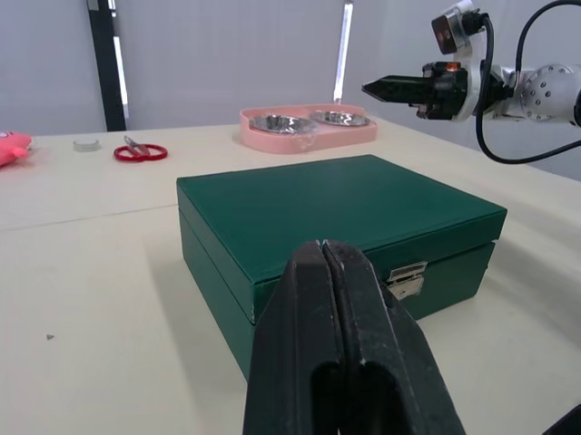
measured depth of the box seen at 337,217:
10.2 inches
far object the spot at pixel 516,317 vs the spot at pixel 107,49:
the spot at pixel 107,49
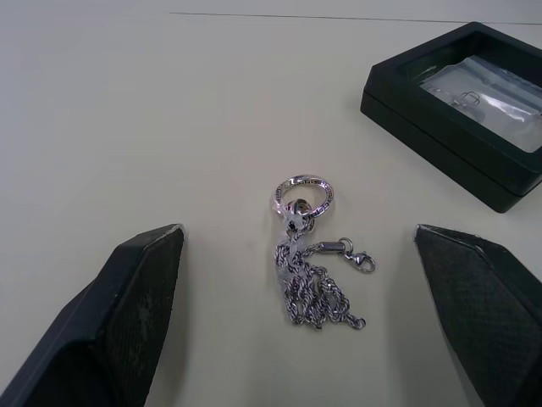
measured depth of the spot at pixel 471,309:
2.8 inches
far object the spot at pixel 245,142 vs the spot at pixel 347,310:
the spot at pixel 245,142
